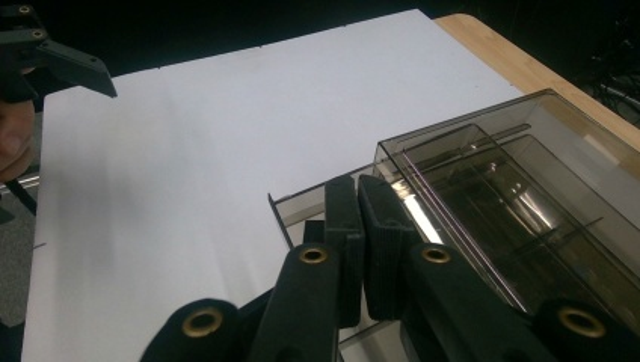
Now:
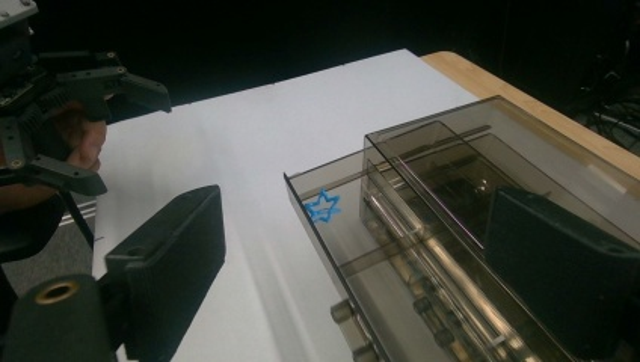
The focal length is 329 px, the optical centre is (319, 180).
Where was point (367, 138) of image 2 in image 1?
[381, 145]
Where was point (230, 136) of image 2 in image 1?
[205, 113]
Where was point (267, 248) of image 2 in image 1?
[247, 265]
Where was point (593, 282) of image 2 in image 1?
on the gripper
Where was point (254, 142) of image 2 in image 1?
[234, 123]
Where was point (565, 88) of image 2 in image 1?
[575, 57]
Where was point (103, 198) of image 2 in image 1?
[44, 193]
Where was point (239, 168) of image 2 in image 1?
[215, 156]
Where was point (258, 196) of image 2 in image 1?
[238, 196]
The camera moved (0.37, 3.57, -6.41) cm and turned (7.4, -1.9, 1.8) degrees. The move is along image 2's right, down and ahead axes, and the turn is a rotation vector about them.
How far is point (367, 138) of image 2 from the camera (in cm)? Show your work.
Same point in image 1: (381, 145)
Lens distortion: small
With the camera's turn undone = (381, 145) rotated by (-7.4, 1.9, -1.8) degrees = (392, 185)
Parallax in y = 185 − 138 = 47 px
Pixels from centre = 185 − 180 = 5 px
Depth = (focal length × move down − pixels from centre × move ahead) / parallax = (329 × 3.57 − 5 × (-6.41)) / 47 = (1174.53 − (-32.05)) / 47 = 1206.58 / 47 = 25.7 cm
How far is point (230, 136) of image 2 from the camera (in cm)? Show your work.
Same point in image 1: (205, 113)
Lens distortion: small
With the camera's turn undone = (205, 113) rotated by (-7.4, 1.9, -1.8) degrees = (218, 160)
Parallax in y = 160 − 136 = 24 px
Pixels from centre = 160 − 180 = -20 px
Depth = (focal length × move down − pixels from centre × move ahead) / parallax = (329 × 3.57 − (-20) × (-6.41)) / 24 = (1174.53 − 128.2) / 24 = 1046.33 / 24 = 43.6 cm
